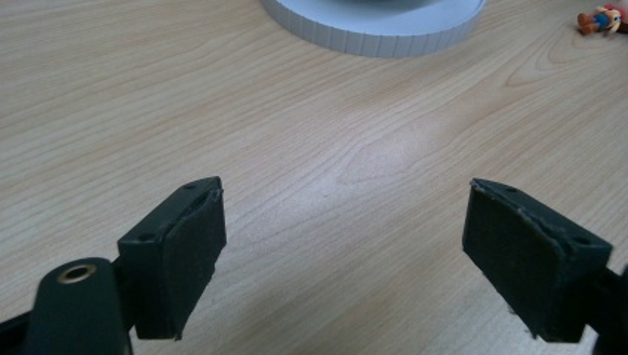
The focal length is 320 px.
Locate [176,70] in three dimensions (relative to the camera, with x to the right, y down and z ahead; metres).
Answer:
(-0.082, -0.064, 0.190)

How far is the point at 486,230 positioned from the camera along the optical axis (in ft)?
0.28

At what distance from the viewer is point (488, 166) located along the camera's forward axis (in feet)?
0.53

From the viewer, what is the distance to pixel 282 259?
131mm

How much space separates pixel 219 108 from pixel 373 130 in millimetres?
84

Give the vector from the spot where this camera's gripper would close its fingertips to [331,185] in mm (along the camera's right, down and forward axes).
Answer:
(-2, -4, 39)

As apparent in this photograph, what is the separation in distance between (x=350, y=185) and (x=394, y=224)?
0.089 feet

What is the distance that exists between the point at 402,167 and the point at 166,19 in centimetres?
18.5

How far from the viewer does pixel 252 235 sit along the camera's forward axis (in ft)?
0.45

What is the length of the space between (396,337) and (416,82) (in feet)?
0.47

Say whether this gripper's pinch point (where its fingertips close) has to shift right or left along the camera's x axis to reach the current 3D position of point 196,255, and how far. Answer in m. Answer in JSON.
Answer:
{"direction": "left", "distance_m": 0.038}

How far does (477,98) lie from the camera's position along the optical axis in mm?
190

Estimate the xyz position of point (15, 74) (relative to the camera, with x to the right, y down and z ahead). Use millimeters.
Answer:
(-167, -58, 178)

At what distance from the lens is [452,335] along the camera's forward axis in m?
0.12

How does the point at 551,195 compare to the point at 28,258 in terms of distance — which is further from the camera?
the point at 551,195

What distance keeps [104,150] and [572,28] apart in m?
0.32

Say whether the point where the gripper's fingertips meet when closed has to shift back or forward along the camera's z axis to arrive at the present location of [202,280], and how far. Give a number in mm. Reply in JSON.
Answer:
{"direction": "back", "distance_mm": 32}

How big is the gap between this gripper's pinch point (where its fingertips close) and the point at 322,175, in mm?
43

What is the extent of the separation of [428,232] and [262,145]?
0.09m

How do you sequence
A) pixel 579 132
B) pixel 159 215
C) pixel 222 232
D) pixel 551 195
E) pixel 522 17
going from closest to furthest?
1. pixel 159 215
2. pixel 222 232
3. pixel 551 195
4. pixel 579 132
5. pixel 522 17

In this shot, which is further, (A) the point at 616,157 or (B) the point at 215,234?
(A) the point at 616,157

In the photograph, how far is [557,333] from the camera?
6.6cm

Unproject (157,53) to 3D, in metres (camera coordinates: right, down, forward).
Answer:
(-0.096, -0.076, 0.197)

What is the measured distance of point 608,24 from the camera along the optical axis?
227mm

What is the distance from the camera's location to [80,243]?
0.13 meters

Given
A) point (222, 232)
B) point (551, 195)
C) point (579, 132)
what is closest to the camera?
point (222, 232)

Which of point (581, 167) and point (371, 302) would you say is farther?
point (581, 167)
